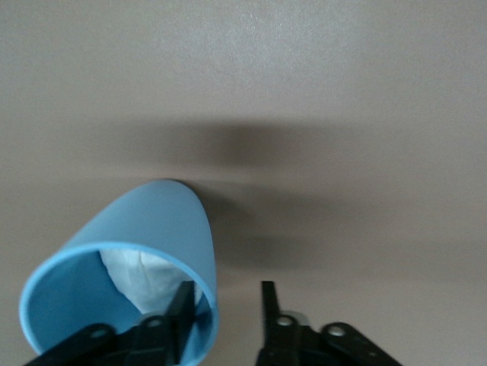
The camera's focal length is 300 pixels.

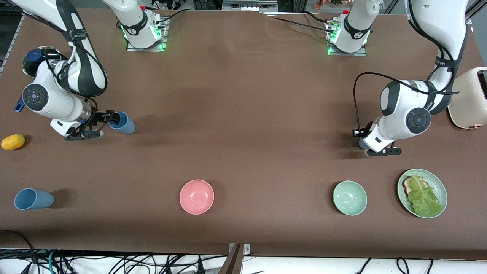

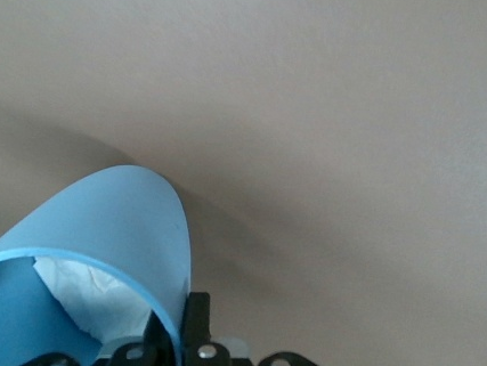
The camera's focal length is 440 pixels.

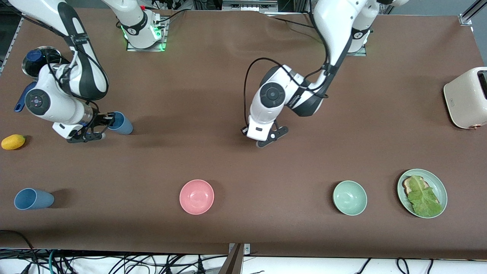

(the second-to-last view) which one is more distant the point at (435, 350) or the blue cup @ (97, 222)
My answer is the point at (435, 350).
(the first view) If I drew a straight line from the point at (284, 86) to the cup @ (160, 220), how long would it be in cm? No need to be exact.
Close to 11 cm.
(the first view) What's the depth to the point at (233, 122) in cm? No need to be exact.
Estimated at 20 cm.
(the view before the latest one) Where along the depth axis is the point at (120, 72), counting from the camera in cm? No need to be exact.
22 cm or so.
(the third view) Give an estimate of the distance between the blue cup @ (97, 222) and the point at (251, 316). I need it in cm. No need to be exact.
Approximately 16 cm.
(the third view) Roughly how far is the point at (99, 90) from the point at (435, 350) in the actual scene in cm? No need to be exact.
They're about 26 cm apart.
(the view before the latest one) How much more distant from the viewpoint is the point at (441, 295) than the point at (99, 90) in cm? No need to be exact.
That's about 6 cm.
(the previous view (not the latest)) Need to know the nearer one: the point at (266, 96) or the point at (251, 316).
I'd say the point at (266, 96).
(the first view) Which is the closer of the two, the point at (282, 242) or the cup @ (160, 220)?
The cup @ (160, 220), it seems.
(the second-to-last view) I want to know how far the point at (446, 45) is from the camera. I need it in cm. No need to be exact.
Looks like 24 cm.
